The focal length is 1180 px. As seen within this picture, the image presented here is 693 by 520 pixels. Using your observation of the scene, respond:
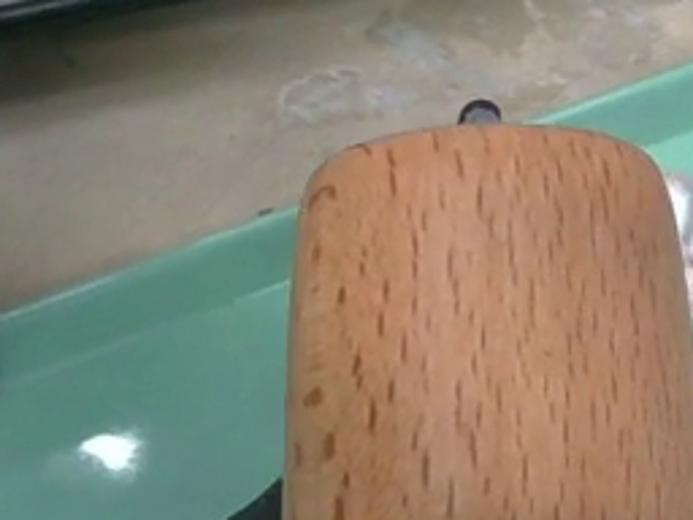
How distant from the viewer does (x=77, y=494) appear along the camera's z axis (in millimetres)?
255

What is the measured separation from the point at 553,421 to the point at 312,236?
0.03 m

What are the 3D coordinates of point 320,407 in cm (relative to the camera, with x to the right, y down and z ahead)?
(-0.2, 1.1, 9.2)

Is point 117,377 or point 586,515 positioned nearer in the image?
point 586,515

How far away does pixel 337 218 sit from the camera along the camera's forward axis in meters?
0.10

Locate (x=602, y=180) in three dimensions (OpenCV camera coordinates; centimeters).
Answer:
(2.2, -0.7, 9.6)

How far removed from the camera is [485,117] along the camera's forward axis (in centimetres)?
26.7

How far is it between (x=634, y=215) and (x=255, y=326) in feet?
0.56

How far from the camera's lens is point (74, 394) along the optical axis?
0.852 ft

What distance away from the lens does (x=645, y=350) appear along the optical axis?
0.09 m

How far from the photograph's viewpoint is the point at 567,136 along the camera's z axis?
97 millimetres

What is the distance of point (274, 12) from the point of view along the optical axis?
281mm

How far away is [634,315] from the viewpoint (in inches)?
3.64

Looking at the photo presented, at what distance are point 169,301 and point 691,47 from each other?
0.444 feet

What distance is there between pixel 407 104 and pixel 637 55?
57mm

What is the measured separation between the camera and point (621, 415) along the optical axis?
0.09 m

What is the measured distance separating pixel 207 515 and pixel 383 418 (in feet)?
0.56

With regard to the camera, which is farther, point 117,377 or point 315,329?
point 117,377

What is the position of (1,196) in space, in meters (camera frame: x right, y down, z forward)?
(-0.075, -0.014, 0.274)

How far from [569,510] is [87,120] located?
212 millimetres

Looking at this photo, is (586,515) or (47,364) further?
(47,364)
